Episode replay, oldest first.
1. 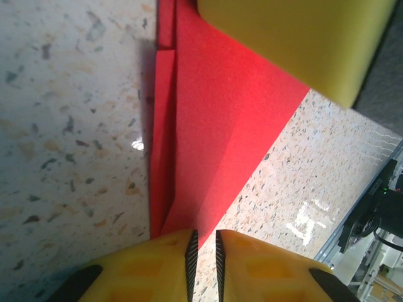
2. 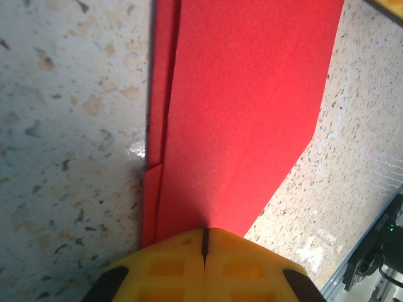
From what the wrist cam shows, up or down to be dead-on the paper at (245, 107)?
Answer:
Up
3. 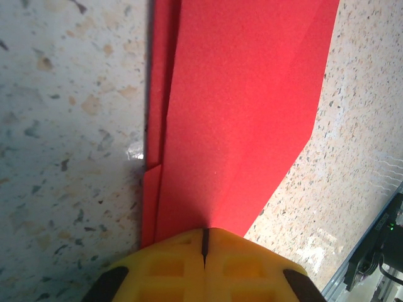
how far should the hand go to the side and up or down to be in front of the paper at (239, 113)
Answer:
Right by 11 mm, up by 46 mm
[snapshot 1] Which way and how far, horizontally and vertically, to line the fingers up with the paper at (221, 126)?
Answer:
Right by 5 mm, up by 44 mm
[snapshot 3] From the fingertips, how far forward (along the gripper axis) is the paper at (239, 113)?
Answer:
13 mm
